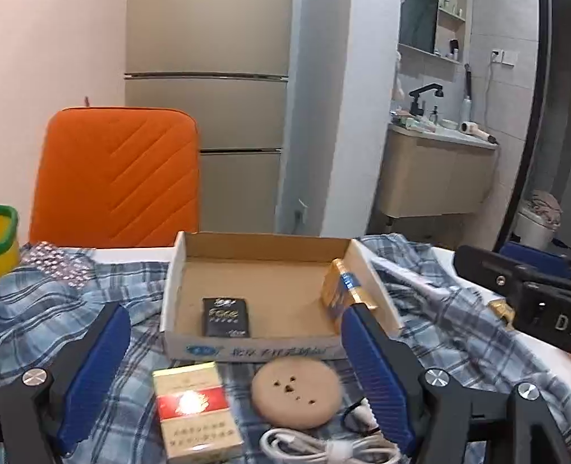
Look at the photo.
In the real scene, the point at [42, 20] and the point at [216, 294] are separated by 150.4 cm, point to point.
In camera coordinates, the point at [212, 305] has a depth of 35.6 cm.
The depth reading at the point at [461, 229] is 213.2 cm.
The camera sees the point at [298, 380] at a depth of 29.6 cm.
